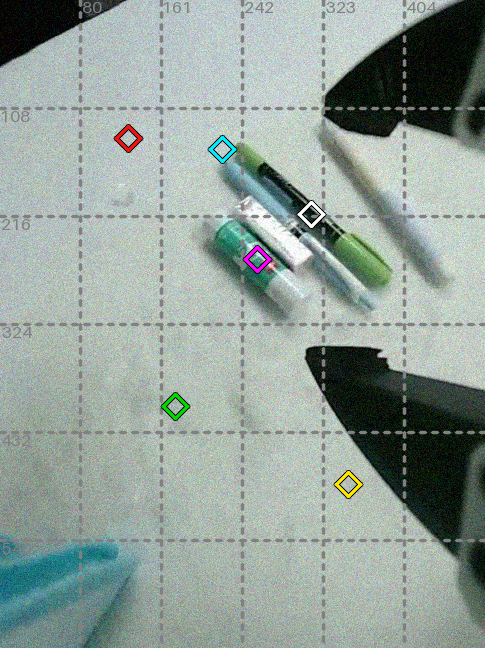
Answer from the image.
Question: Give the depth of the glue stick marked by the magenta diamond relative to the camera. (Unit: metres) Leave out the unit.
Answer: 0.312

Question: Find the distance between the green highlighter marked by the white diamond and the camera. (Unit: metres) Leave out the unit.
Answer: 0.334

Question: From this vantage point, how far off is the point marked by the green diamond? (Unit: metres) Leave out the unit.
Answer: 0.297

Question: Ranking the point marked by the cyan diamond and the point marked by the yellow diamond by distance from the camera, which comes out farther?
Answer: point marked by the cyan diamond

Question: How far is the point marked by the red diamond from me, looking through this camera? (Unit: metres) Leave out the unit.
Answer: 0.372

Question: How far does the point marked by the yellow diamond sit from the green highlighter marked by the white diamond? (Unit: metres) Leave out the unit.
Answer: 0.169

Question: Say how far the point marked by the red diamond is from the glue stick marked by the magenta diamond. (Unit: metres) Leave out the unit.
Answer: 0.146

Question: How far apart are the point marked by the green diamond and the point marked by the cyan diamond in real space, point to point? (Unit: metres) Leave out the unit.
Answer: 0.187

